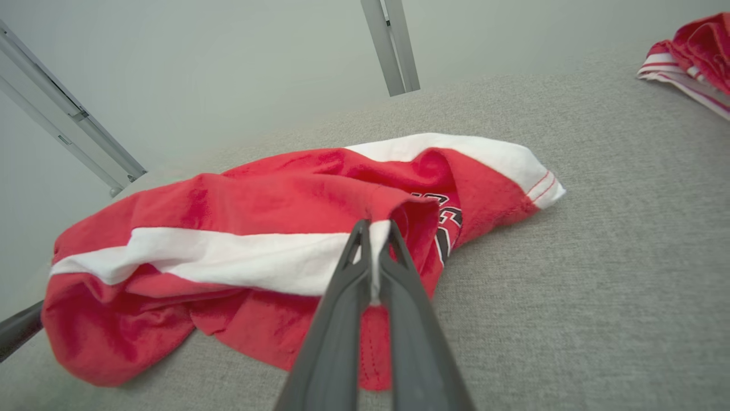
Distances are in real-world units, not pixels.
From the spot at (462, 115), how far is the spot at (159, 103)?
I get 36.9 inches.

Who's farther from the camera here, the spot at (113, 334) or the spot at (462, 115)?
The spot at (462, 115) sits farther back.

How much distance separates the camera from the spot at (388, 156)?
Depth: 8.1 inches.

Depth comparison between the spot at (159, 103) and the spot at (653, 216): which is farther?
That would be the spot at (159, 103).

Check: the spot at (462, 283) nearer than 2 inches to camera?
No

